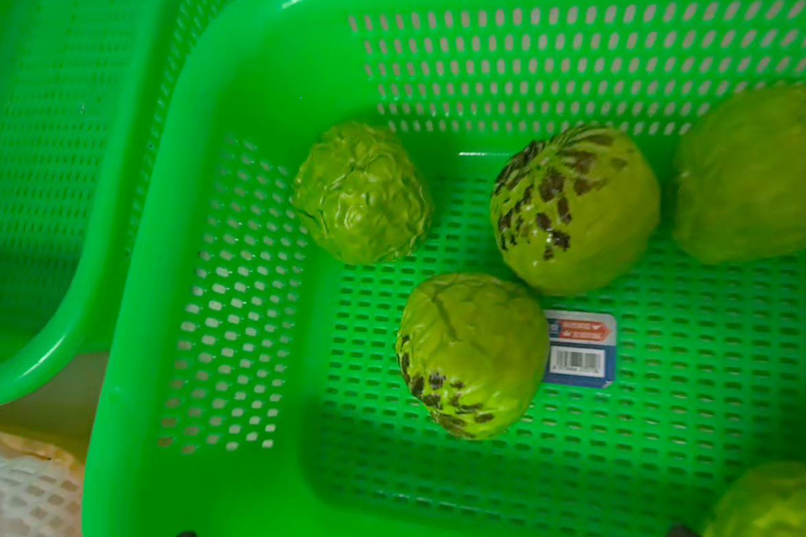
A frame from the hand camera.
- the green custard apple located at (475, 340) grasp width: 6 cm
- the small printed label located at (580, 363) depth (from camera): 23 cm
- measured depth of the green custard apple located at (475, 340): 18 cm
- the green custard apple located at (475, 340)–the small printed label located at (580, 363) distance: 8 cm
